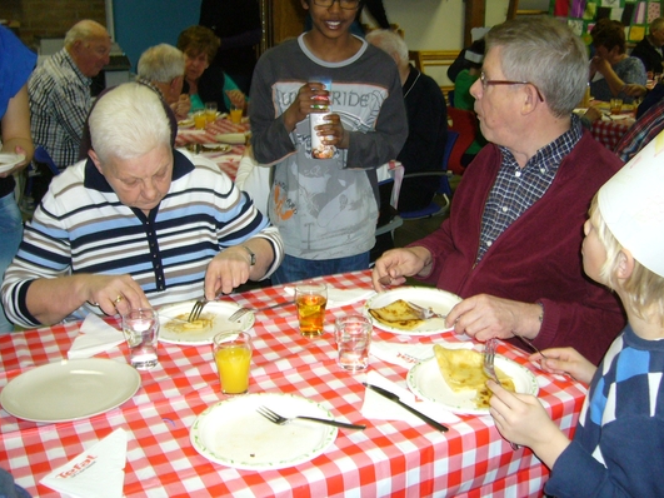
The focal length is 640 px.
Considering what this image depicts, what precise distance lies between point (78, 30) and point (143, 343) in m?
3.65

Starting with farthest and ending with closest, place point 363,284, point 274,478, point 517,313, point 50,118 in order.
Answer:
point 50,118
point 363,284
point 517,313
point 274,478

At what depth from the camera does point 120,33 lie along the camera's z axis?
27.4 ft

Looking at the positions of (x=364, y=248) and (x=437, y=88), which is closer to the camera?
(x=364, y=248)

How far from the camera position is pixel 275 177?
281 cm

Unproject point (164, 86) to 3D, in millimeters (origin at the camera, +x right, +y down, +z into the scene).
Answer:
(-1353, -1308, 5190)

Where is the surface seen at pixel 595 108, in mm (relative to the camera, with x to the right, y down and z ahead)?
(2447, -1305, 5907)

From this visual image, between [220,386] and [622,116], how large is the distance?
17.6ft

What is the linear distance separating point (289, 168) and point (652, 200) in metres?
1.69

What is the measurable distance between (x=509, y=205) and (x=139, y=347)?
1.21 metres

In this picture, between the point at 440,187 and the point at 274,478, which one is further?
the point at 440,187

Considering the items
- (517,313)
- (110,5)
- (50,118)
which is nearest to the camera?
(517,313)

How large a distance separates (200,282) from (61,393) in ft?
2.37

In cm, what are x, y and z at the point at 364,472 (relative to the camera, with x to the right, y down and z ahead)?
(6, 42, 120)

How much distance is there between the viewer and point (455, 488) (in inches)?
52.5

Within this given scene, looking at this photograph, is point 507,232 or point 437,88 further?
point 437,88

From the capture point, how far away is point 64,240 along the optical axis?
2011 mm

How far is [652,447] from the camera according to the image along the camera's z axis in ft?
3.81

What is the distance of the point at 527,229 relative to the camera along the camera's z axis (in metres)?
1.95

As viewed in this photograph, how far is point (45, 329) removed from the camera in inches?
70.9

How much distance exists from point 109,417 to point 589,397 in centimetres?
104

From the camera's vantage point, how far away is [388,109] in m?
2.72

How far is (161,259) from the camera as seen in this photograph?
207cm
